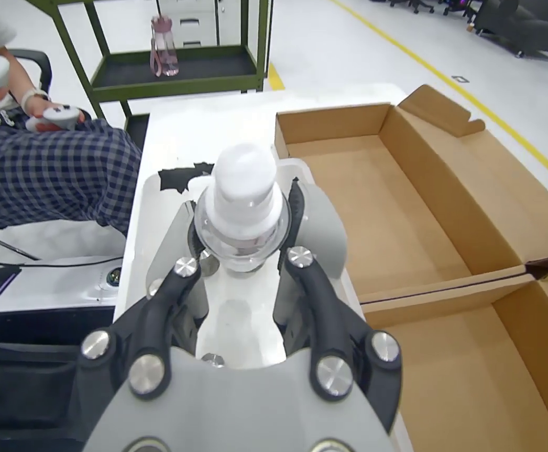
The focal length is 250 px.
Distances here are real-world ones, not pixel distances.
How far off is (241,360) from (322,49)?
2.684m

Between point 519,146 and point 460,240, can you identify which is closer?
point 460,240

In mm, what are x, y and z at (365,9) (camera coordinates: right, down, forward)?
(1237, -2870, 3034)

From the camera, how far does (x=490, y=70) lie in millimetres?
2217

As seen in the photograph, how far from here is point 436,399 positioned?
0.863 ft

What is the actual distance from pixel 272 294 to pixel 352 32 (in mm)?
3180

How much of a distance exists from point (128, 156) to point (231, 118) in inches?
8.76

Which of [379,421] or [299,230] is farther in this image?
[299,230]

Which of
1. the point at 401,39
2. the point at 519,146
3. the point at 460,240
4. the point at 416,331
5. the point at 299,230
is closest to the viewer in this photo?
the point at 299,230

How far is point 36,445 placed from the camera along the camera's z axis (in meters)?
0.430

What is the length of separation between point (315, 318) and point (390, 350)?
0.021 m

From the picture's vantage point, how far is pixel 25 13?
2.410 metres

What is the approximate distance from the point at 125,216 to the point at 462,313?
0.571 meters

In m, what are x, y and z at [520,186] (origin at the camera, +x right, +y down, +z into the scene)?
(0.442, -0.069, 0.447)

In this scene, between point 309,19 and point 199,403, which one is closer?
point 199,403

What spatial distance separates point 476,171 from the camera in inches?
15.68

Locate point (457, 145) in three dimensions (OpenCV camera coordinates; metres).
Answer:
(0.344, -0.150, 0.468)

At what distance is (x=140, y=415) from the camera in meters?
0.052

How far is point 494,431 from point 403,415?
0.093 meters

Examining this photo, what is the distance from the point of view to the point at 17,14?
2.385m

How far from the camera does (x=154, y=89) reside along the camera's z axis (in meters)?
0.836

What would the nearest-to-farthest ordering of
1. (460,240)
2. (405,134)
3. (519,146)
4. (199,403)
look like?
(199,403) → (460,240) → (405,134) → (519,146)

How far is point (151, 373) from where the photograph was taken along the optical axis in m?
0.057
